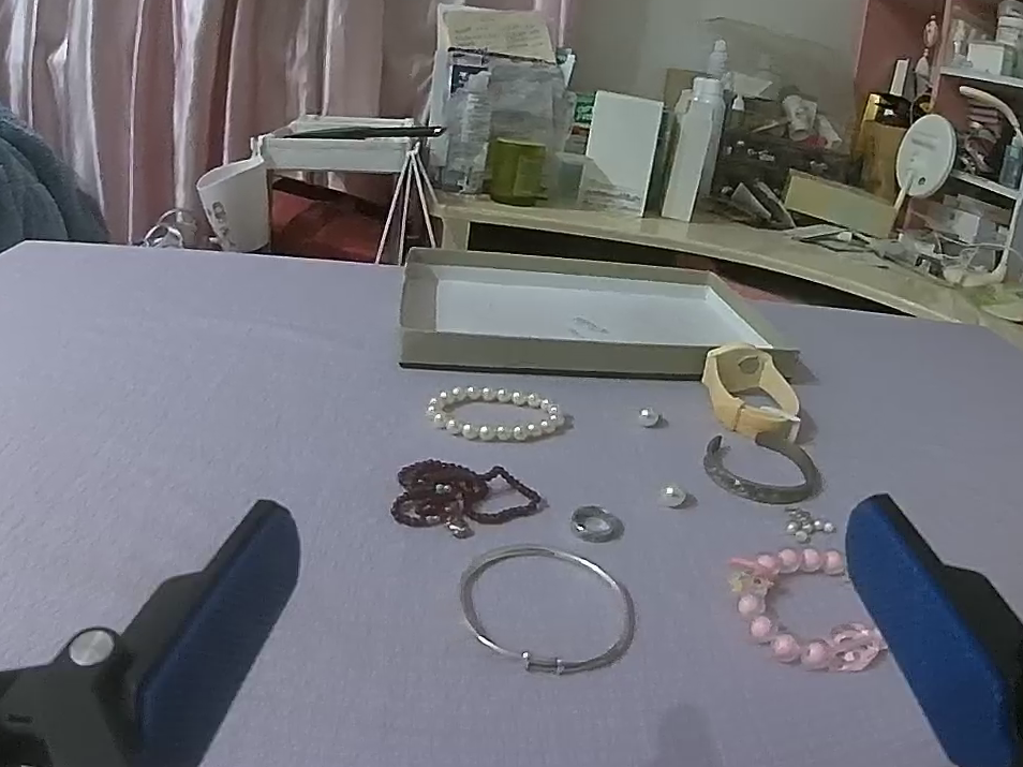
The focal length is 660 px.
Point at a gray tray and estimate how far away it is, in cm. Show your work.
Position in the image: (510, 313)
Opposite edges: (401, 307), (767, 326)
Apparent size = √((767 - 401)² + (326 - 307)²) = 366 px
Real size ≈ 30.9 cm
Depth = focal length × real size / apparent size = 660 × 30.9 / 366 = 55.7 cm
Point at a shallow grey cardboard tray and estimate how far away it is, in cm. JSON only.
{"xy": [427, 347], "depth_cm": 42.5}
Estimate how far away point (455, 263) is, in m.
0.597
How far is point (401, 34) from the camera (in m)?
1.131
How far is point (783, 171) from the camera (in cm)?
124.9
